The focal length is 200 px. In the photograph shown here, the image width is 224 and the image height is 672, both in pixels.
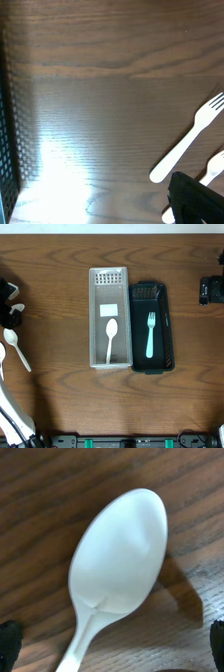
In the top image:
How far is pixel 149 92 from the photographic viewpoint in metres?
0.30

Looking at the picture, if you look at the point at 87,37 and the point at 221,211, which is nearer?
the point at 221,211

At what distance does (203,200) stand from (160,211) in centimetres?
30.3

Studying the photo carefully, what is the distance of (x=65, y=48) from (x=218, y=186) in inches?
12.41

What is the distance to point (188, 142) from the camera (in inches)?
12.55

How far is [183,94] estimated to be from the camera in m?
0.31

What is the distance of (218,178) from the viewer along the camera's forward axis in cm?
34.0

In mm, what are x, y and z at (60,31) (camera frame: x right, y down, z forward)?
(-71, -111, 271)

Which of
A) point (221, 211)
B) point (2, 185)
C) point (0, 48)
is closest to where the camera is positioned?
point (221, 211)

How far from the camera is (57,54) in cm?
27.6

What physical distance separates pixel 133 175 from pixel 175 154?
71 mm

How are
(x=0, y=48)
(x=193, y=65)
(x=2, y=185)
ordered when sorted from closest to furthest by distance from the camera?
(x=2, y=185)
(x=0, y=48)
(x=193, y=65)

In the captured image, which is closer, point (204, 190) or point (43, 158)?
point (204, 190)

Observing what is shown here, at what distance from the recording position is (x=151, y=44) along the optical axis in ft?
0.94

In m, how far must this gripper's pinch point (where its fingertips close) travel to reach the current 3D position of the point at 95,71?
0.21

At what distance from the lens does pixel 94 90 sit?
0.29m

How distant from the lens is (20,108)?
286 millimetres

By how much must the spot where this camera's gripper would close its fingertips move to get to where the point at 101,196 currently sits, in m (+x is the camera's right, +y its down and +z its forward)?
(-0.003, 0.103, 0.235)

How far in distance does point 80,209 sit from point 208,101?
10.20 inches

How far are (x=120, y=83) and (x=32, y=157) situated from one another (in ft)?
0.58

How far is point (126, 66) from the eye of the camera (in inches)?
11.43

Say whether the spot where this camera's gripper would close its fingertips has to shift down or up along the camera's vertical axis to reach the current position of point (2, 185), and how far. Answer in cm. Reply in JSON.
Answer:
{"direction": "down", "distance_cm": 6.1}

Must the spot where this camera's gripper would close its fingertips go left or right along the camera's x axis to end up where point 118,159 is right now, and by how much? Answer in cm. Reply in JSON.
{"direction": "right", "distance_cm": 2.4}

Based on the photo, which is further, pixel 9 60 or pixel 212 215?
pixel 9 60

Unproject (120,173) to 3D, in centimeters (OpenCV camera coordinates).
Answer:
(1.2, 9.7, 32.3)

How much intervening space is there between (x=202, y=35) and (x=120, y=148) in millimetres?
194

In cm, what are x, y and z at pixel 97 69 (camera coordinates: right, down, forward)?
(-2.1, -6.0, 28.7)
